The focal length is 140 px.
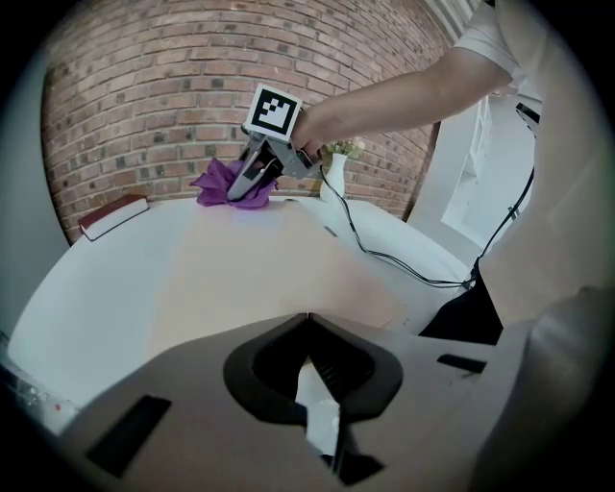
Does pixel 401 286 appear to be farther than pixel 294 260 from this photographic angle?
Yes

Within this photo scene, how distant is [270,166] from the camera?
238 mm

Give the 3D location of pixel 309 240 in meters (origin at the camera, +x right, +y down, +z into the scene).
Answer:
(0.001, -0.005, 0.206)

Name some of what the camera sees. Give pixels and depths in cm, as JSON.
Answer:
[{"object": "cloth", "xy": [219, 184], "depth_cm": 21.1}]

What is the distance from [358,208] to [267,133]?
589 millimetres

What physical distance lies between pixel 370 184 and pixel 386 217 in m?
0.306

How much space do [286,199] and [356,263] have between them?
0.480 meters

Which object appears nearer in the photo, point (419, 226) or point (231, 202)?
point (231, 202)

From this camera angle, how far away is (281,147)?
0.190 meters

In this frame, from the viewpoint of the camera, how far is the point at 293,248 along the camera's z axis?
0.184 metres

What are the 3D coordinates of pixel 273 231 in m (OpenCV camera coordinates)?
(-0.053, -0.020, 0.212)

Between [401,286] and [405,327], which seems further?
[401,286]

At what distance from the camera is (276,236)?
0.657 feet

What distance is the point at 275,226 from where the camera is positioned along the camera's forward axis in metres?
0.226

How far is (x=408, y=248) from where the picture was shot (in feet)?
1.365

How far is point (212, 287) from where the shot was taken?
12.3 centimetres

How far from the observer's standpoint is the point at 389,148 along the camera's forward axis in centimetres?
72.4

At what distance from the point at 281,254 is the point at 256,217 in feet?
0.354
